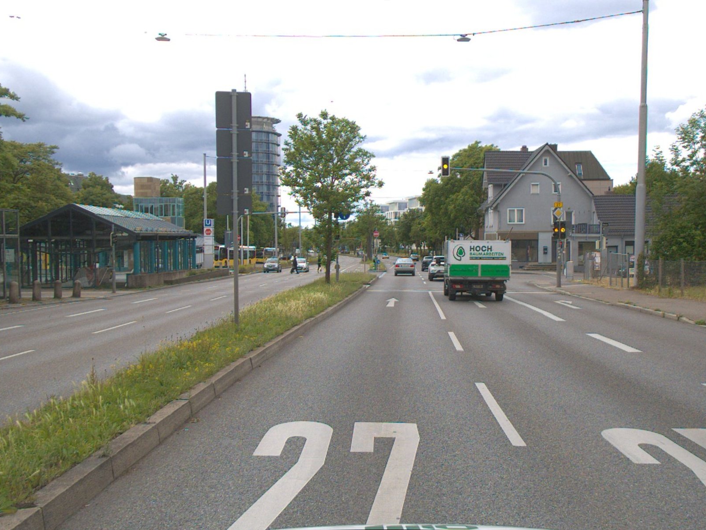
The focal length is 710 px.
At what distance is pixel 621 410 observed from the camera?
7.34 meters

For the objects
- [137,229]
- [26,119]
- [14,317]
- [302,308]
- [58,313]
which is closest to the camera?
[302,308]

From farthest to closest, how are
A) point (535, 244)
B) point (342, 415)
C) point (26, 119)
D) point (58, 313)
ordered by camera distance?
1. point (535, 244)
2. point (26, 119)
3. point (58, 313)
4. point (342, 415)

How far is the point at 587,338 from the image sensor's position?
13.9 meters

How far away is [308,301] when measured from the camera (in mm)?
18584

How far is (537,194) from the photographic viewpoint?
70768 mm

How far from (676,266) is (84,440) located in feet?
91.8

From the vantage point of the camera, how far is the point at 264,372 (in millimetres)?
9613

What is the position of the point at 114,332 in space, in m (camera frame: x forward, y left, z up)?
(16.48, 5.41, -1.46)

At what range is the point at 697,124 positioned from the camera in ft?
93.5

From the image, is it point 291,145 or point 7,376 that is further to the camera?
point 291,145

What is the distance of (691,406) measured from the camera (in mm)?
7550

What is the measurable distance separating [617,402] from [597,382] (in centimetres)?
147

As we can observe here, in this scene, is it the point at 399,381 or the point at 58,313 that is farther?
the point at 58,313

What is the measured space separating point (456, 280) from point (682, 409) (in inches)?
686

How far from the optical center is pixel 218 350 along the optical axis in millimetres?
9383

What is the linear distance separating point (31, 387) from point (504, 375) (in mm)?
6101

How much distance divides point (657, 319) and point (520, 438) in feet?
43.0

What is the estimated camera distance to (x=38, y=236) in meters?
44.0

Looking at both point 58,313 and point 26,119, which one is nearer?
point 58,313

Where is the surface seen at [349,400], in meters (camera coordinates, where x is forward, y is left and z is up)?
(7.77, 0.03, -1.41)

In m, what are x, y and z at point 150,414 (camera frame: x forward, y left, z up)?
(6.28, 1.75, -1.23)

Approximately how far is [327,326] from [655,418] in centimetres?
964
